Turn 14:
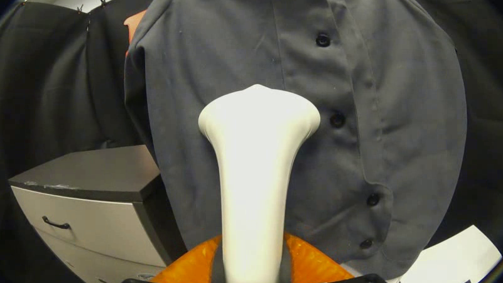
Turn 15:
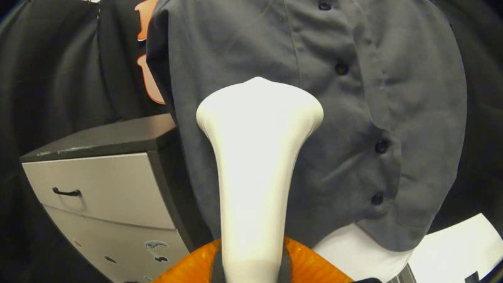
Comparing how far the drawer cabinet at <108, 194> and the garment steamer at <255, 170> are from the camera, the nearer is the garment steamer.
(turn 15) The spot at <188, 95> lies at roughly 222mm from the camera.
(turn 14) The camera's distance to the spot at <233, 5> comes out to 194mm.
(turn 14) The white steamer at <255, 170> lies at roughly 124mm from the camera.
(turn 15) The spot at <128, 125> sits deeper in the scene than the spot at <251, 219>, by 329mm.
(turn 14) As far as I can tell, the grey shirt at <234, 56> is 201mm from the camera.
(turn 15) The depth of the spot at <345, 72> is 199mm.
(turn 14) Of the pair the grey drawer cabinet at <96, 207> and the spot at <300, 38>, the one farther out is the grey drawer cabinet at <96, 207>.
